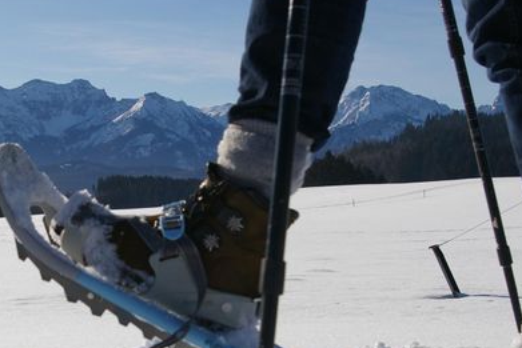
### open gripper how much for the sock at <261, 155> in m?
0.10

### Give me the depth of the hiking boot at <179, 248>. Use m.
1.38

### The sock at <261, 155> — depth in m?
1.35

